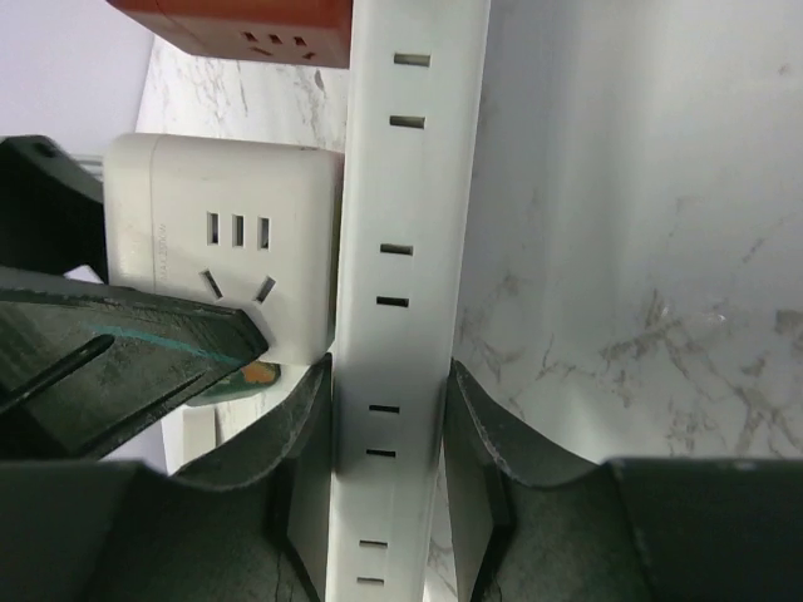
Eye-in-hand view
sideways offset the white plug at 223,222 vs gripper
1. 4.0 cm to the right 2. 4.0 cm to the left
2
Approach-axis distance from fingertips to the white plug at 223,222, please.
0.9 cm.
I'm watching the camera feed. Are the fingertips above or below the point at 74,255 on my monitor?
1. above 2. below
2
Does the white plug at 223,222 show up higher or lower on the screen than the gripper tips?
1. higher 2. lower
1
